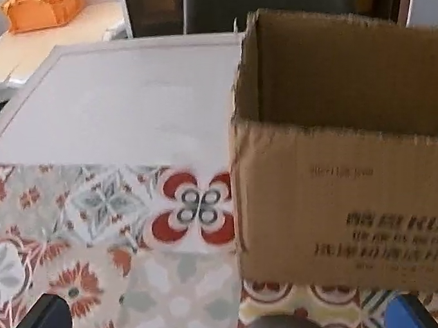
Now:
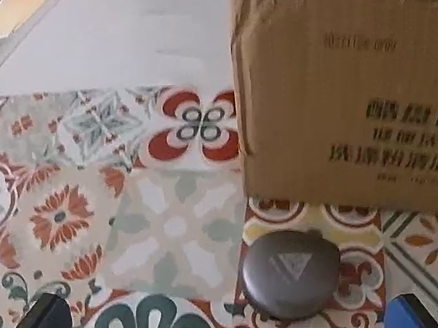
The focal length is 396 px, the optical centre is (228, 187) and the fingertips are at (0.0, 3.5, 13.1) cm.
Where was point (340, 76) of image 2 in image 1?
[324, 195]
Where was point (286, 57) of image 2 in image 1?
[278, 182]
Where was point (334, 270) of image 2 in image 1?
out of view
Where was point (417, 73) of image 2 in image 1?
[391, 191]
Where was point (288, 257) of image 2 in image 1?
out of view
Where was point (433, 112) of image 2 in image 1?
[404, 218]
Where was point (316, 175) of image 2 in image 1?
[303, 265]
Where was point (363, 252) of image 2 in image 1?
[343, 327]
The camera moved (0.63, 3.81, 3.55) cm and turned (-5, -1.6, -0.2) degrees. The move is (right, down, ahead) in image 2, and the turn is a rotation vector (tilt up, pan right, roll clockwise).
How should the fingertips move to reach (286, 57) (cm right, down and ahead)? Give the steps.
Match in image 1: (278, 182)
Lens distortion: too large to triangulate
Estimated depth: about 17.3 cm
Right of the camera: about 2.7 cm
Down from the camera: about -5.9 cm
Offset = (right, down, depth) - fingertips = (2.7, -5.9, 17.3) - (0.0, 3.5, 13.1) = (2.7, -9.4, 4.2) cm
If I closed now, would that point be between the fingertips? no
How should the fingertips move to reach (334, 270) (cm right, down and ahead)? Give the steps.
Match in image 1: out of view, so can't triangulate
Estimated depth: about 21.1 cm
Right of the camera: about 5.9 cm
Down from the camera: about 4.6 cm
Offset = (right, down, depth) - fingertips = (5.9, 4.6, 21.1) - (0.0, 3.5, 13.1) = (5.9, 1.1, 8.0) cm
If I closed now, would that point be between the fingertips? no
